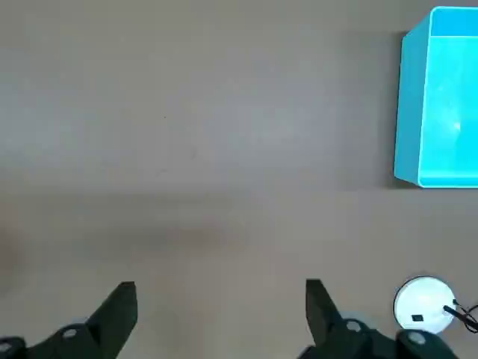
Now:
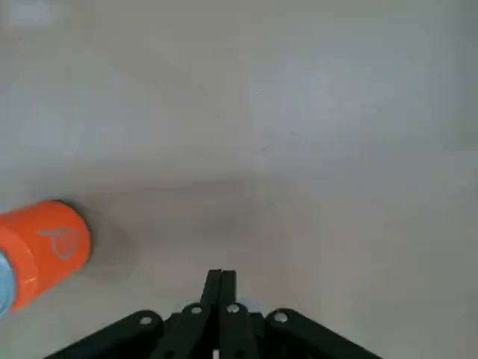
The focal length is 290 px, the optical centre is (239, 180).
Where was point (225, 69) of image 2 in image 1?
[132, 90]
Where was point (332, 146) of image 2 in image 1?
[227, 176]
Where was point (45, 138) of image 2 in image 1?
out of view
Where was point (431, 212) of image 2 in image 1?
[311, 246]
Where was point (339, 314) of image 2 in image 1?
[222, 340]
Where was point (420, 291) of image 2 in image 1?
[298, 320]
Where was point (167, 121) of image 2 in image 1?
[68, 132]
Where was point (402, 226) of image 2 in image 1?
[286, 258]
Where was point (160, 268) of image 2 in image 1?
[43, 283]
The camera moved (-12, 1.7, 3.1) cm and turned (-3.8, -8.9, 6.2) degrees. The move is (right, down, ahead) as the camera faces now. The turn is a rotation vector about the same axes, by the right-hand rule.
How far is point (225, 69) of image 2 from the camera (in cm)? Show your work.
Match in image 1: (132, 90)
Lens distortion: small
With the camera's turn undone = (132, 90) rotated by (3.8, 8.9, -6.2) degrees = (169, 83)
Disparity in x = 169 - 225 = -56 px
Pixels from centre = 169 - 239 = -70 px
Depth = (focal length · move right - pixels from centre · move ahead) / disparity = (290 · (-12) - (-70) · 3.1) / (-56) = (-3480 - (-217)) / (-56) = -3263 / (-56) = 58.3 cm
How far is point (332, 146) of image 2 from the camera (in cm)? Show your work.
Match in image 1: (227, 176)
Lens distortion: small
With the camera's turn undone = (227, 176) rotated by (3.8, 8.9, -6.2) degrees = (271, 156)
Disparity in x = 271 - 332 = -61 px
Pixels from centre = 271 - 239 = 32 px
Depth = (focal length · move right - pixels from centre · move ahead) / disparity = (290 · (-12) - 32 · 3.1) / (-61) = (-3480 - 99.2) / (-61) = -3579.2 / (-61) = 58.7 cm
